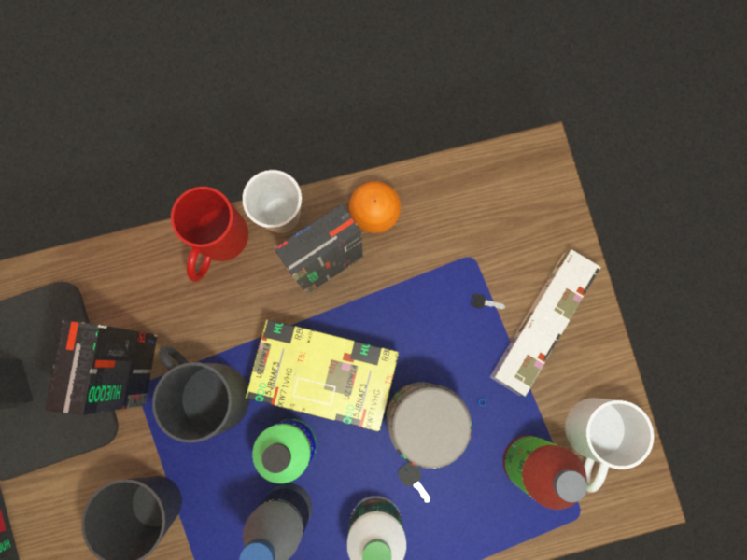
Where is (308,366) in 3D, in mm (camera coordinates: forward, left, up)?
(785, 77, -103)

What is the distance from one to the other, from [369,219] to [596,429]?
0.390m

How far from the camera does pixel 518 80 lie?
5.310 ft

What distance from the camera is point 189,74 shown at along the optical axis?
1618 mm

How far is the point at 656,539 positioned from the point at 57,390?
1.334 m

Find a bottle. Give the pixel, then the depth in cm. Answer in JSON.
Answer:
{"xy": [284, 451], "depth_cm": 70.0}

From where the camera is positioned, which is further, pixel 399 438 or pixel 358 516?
pixel 358 516

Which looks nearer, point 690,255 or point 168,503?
point 168,503

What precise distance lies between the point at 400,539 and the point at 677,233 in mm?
1173

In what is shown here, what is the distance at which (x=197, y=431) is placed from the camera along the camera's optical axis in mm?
800

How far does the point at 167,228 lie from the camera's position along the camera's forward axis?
87.1cm

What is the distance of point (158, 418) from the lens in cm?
72.8

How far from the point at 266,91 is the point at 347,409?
106.0 cm

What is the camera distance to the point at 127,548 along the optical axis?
2.441 feet

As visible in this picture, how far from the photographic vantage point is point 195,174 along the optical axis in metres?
1.583

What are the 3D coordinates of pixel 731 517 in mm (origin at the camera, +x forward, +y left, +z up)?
(1478, -803, -533)

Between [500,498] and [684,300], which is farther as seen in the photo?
[684,300]

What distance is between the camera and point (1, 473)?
0.817 metres
